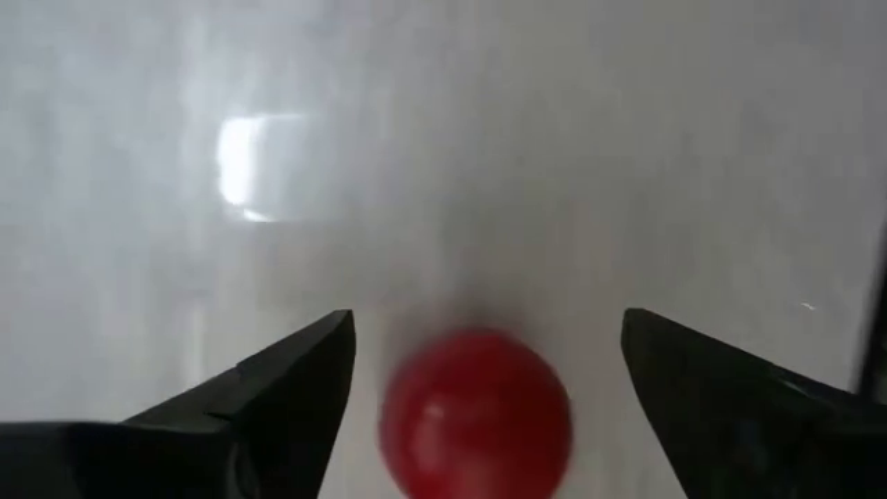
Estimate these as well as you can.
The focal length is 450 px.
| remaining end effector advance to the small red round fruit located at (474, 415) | 2.5cm |
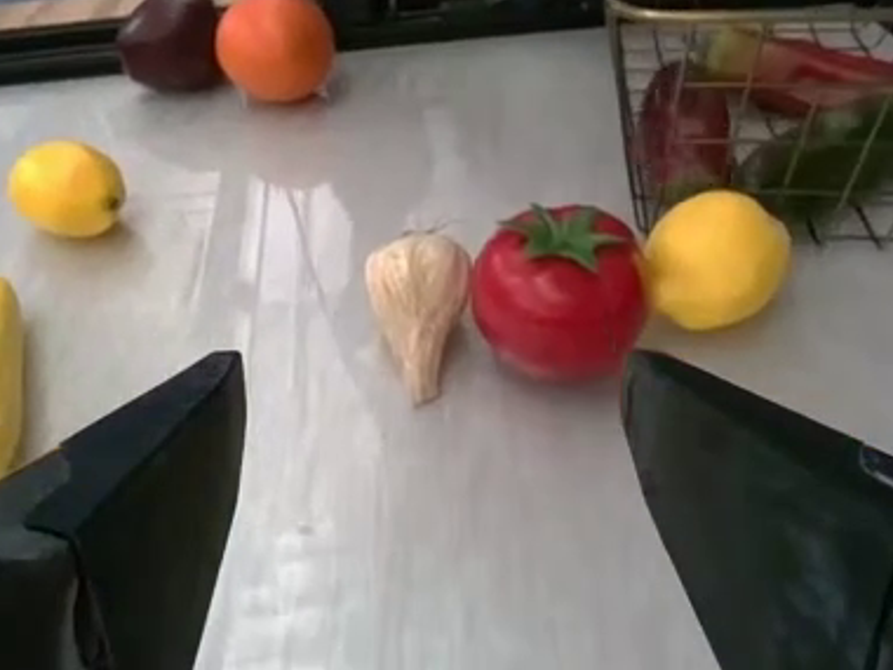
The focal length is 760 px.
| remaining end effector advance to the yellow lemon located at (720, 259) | 18.2cm |
